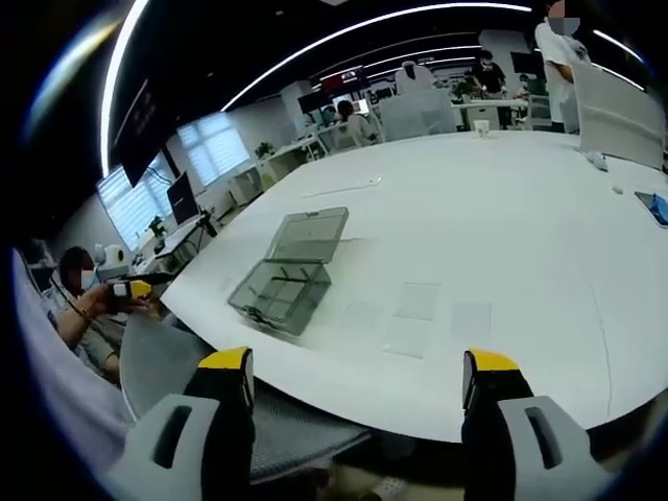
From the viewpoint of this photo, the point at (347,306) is 12.3 inches away.
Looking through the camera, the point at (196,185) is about 148.4 inches away.
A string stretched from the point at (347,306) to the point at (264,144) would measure 182.7 inches.
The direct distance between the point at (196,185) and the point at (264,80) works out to 124.0 inches.
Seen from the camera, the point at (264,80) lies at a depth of 156.3 inches.
